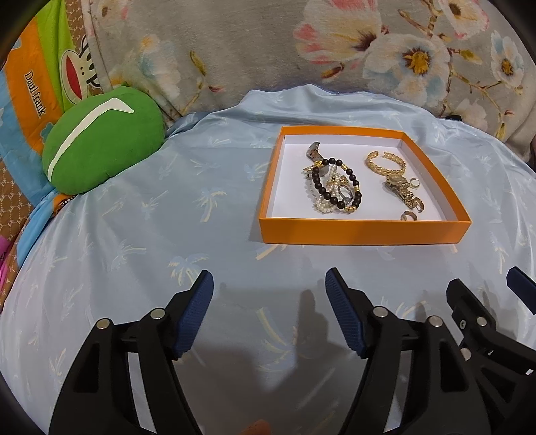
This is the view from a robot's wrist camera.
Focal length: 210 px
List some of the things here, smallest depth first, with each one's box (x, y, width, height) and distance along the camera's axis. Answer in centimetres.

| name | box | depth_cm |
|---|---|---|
| gold ring | [411, 197, 13, 16] | 18.6 |
| black bead bracelet | [311, 157, 51, 55] | 20.1 |
| orange box | [258, 126, 213, 119] | 20.4 |
| gold bracelet | [365, 151, 41, 26] | 23.6 |
| metal hair clip | [304, 141, 25, 38] | 27.1 |

